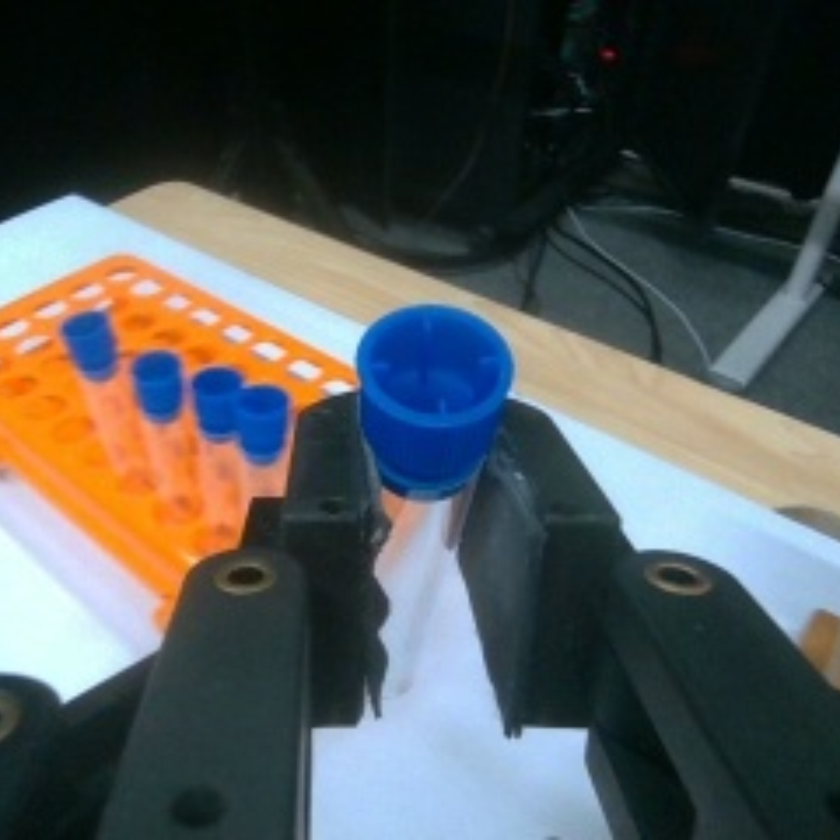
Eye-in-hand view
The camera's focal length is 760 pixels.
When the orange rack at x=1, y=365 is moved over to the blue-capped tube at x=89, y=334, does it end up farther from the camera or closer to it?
closer
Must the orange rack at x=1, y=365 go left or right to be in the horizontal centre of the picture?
right
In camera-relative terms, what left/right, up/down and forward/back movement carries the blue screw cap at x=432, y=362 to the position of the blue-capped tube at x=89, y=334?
left 87 mm / up 21 mm / forward 162 mm
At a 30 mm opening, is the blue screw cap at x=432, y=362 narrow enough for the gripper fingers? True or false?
true
